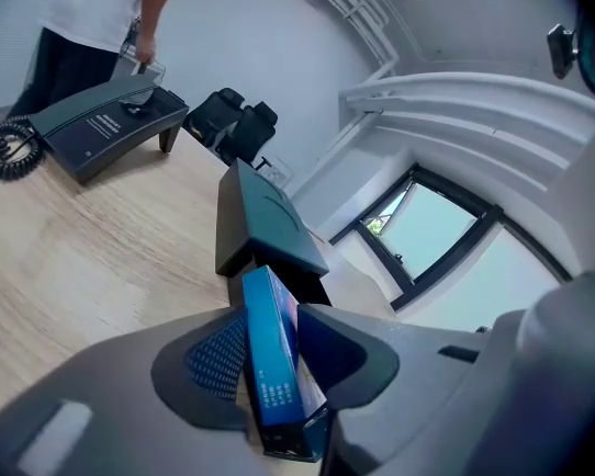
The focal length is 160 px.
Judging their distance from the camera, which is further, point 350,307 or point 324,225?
point 324,225

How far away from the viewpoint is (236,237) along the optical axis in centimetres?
17.0

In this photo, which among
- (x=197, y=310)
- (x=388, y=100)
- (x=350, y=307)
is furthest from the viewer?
(x=388, y=100)

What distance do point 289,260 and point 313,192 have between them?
2049 millimetres

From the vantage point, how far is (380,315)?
23.49 inches

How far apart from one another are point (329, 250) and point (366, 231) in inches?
44.02

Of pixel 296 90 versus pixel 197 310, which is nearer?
pixel 197 310

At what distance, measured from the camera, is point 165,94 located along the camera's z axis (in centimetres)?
15.0

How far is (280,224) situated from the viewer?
23.5 centimetres

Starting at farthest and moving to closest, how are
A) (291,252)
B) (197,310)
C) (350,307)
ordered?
1. (350,307)
2. (291,252)
3. (197,310)

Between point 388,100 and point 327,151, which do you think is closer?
point 388,100

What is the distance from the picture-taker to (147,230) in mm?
132

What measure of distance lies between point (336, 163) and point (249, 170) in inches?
80.77

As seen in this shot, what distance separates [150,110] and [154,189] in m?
0.113

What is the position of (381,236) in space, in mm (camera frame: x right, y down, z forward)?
(933, -10, 1774)

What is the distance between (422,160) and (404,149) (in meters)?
0.207

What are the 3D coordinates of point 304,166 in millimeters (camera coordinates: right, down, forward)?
(123, -1073, 2349)

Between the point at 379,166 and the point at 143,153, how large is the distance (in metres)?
1.780

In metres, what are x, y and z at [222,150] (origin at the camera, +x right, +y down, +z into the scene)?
(-0.805, -0.955, 1.544)

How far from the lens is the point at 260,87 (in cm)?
153.4

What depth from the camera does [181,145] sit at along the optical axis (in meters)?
0.296

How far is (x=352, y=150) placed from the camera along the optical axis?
1.946 m

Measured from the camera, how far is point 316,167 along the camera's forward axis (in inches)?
76.46
